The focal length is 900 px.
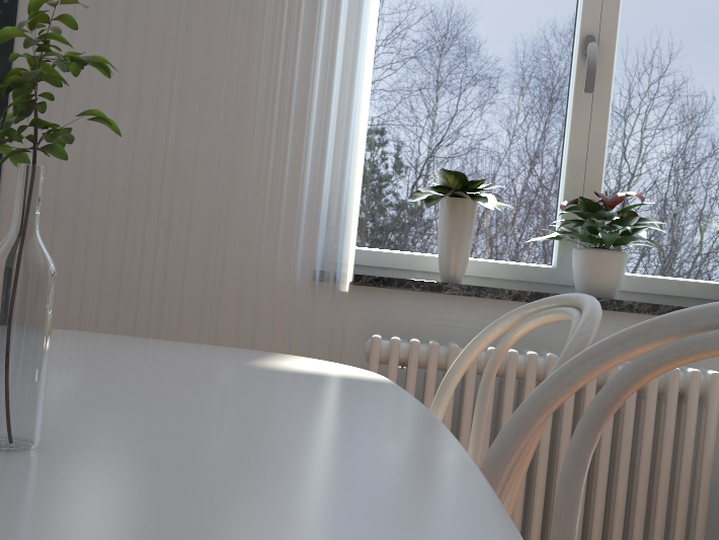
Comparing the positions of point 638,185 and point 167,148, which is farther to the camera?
point 638,185

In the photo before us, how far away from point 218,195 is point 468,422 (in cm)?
91

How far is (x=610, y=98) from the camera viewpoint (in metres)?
2.73

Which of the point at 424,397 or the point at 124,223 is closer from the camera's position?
the point at 424,397

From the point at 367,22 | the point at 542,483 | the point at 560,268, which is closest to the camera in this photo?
the point at 542,483

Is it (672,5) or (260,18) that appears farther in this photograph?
(672,5)

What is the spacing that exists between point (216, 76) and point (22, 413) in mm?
2030

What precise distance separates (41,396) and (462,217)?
2.01 metres

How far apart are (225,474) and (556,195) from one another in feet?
7.64

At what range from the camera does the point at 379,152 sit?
2790 mm

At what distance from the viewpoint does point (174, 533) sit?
43cm

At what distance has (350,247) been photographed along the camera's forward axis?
2446 millimetres

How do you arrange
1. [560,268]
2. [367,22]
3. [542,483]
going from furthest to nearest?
[560,268]
[367,22]
[542,483]

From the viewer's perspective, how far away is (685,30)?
276cm

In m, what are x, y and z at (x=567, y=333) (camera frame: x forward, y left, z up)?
(2.50, -0.57, -0.18)

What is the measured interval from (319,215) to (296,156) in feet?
0.57

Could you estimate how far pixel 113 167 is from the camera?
97.5 inches

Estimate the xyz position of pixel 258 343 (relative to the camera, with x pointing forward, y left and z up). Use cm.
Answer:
(245, 28, -20)

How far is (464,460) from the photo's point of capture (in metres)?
0.71

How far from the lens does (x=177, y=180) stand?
2468mm

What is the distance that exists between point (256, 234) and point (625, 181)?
113 cm

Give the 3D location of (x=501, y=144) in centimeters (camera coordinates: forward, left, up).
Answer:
(277, -43, 38)

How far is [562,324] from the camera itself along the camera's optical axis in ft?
8.20
